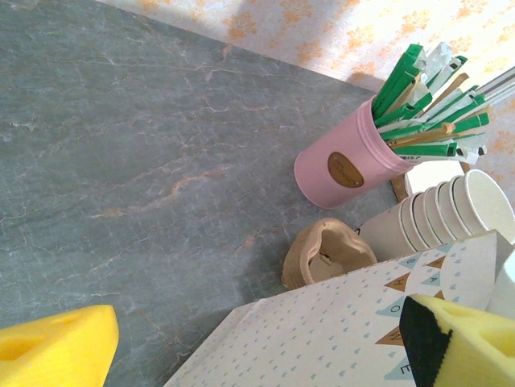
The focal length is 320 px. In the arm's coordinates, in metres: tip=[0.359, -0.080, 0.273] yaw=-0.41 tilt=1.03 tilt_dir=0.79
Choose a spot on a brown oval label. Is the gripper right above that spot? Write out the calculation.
Brown oval label: pixel (344, 172)
Spot straight below the gripper: (116, 342)
Error right in the image ≈ 0.231 m
Error up in the image ≈ 0.204 m
Image right, in the arm's axes = (cos(yaw), sin(yaw)) = (cos(-0.41), sin(-0.41)) = (0.917, -0.399)
Image up, in the arm's axes = (-sin(yaw), cos(yaw)) = (0.399, 0.917)
Move = error right * image right + error up * image up = 0.231 * (0.917, -0.399) + 0.204 * (0.399, 0.917) = (0.293, 0.095) m
Goal = tip + move = (0.359, -0.080) + (0.293, 0.095) = (0.652, 0.015) m
Length of the move = sqrt(0.293^2 + 0.095^2) = 0.308 m
Lined up (within 0.02 m)? 0.308 >= 0.02, so no
